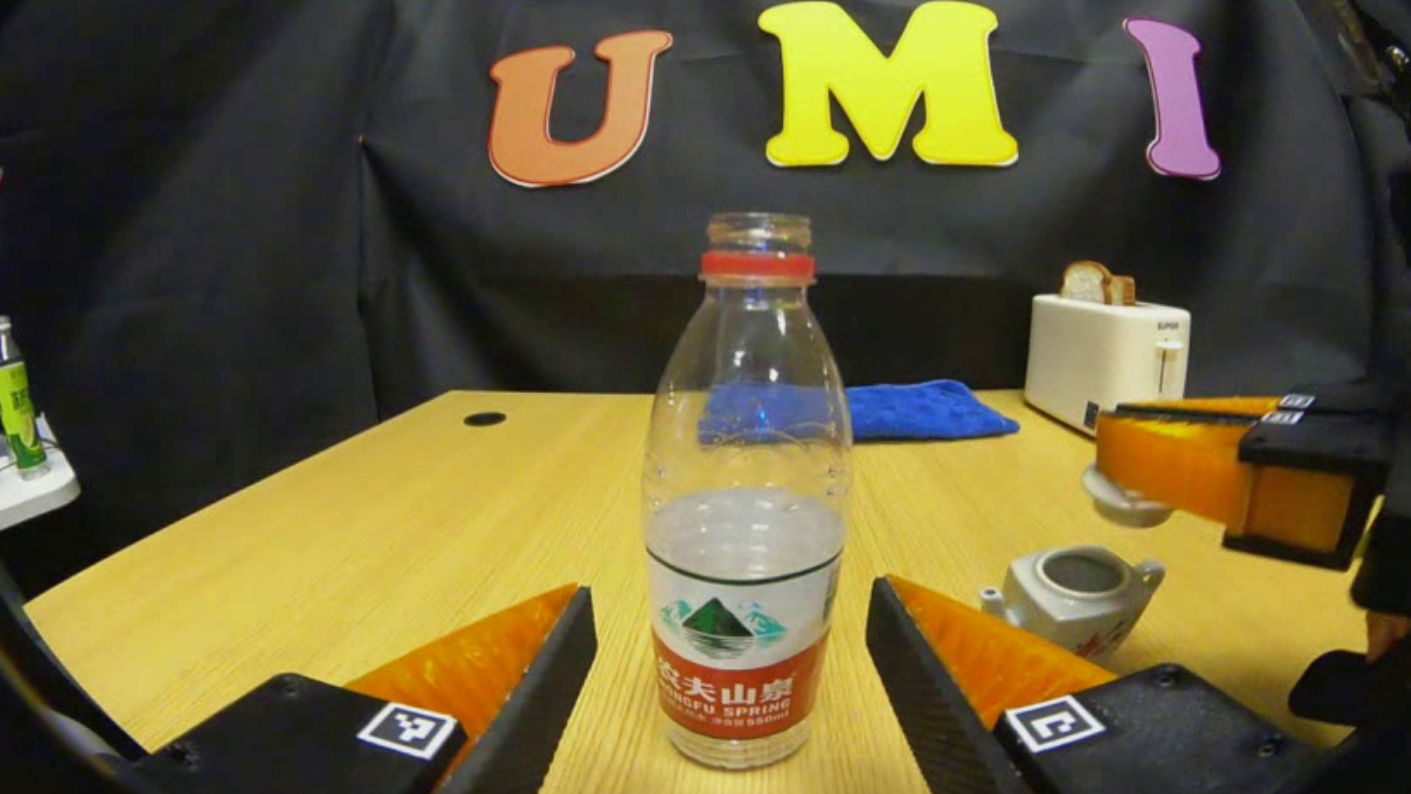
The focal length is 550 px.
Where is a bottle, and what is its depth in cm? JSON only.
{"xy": [746, 457], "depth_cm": 13.2}
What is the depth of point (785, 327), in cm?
13.7
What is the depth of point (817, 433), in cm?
13.7
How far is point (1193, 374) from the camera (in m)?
0.643
